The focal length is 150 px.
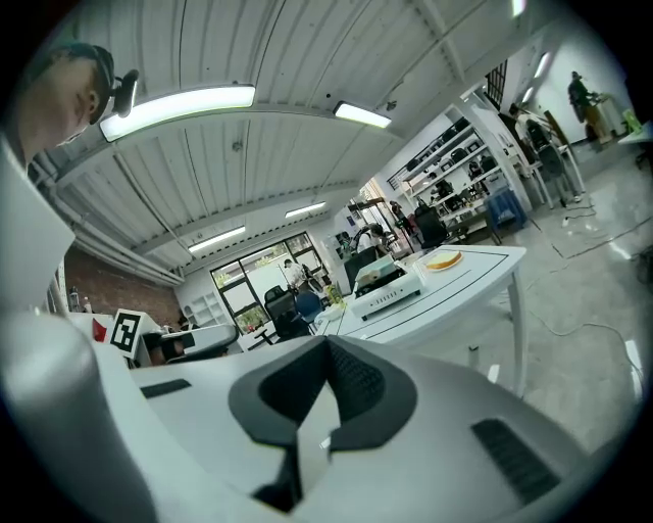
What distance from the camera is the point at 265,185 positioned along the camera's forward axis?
2.614m

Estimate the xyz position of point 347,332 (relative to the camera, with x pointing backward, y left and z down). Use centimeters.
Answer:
(-51.3, -7.6, 26.1)

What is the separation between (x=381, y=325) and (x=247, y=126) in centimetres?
227.4

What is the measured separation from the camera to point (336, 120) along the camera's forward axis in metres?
1.682

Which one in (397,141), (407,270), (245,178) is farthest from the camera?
(397,141)

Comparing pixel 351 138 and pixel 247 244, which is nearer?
pixel 351 138

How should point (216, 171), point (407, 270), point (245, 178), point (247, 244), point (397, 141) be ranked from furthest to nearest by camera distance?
point (247, 244), point (397, 141), point (245, 178), point (216, 171), point (407, 270)

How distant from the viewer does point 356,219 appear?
199.75 inches

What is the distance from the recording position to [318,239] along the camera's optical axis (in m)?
4.545

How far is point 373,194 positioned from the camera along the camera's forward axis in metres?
5.068

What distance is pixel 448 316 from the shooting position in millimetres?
306

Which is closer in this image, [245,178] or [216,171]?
[216,171]

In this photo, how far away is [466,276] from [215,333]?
612 mm

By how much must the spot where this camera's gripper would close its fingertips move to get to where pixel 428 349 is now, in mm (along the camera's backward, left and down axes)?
(-194, -253, 166)

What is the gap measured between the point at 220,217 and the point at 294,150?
1772 millimetres

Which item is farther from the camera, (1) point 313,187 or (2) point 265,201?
(1) point 313,187

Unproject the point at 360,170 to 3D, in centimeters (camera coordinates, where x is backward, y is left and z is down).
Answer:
(-387.0, -95.9, -245.9)

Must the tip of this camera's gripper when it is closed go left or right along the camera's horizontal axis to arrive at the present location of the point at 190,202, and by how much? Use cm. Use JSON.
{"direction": "left", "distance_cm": 210.0}

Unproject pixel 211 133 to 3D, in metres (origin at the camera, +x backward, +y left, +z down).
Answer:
(-1.176, 1.259, -1.385)

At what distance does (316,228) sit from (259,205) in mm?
2008

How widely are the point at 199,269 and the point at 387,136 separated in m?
5.585

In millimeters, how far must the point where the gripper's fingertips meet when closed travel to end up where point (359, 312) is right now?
450

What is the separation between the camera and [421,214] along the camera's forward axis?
8.919 ft

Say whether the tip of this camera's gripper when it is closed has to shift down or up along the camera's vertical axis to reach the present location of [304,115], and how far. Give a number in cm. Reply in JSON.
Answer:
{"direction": "up", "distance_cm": 172.3}

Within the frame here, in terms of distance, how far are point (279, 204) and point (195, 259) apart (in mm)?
2678

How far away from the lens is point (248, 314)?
12.037 feet

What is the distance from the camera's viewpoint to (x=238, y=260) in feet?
12.442
